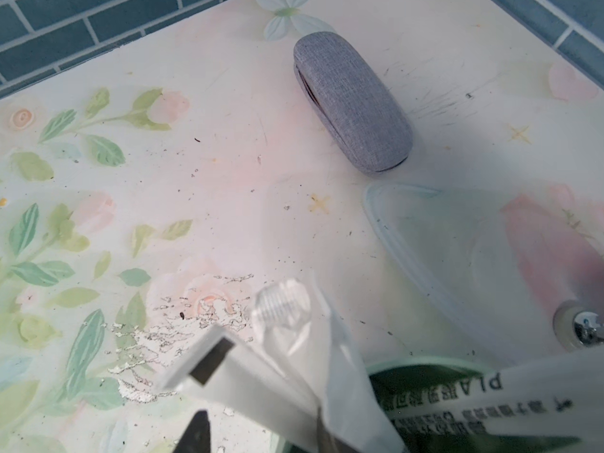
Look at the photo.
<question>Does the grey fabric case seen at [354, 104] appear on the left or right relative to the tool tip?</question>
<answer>right</answer>
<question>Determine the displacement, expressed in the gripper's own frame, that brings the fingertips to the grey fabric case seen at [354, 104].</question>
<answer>right by 3.5 in, then up by 2.3 in, then forward by 10.2 in</answer>
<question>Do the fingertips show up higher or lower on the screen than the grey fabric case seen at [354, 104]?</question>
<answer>lower</answer>
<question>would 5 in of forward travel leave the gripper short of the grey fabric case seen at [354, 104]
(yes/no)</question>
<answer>yes</answer>
